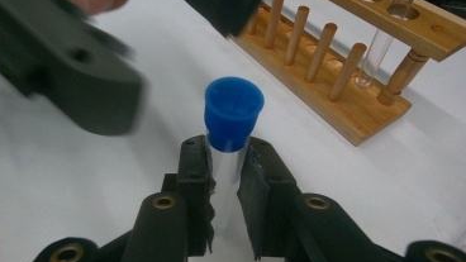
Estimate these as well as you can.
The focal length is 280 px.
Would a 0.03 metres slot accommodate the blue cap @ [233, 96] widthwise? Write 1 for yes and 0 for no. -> 1
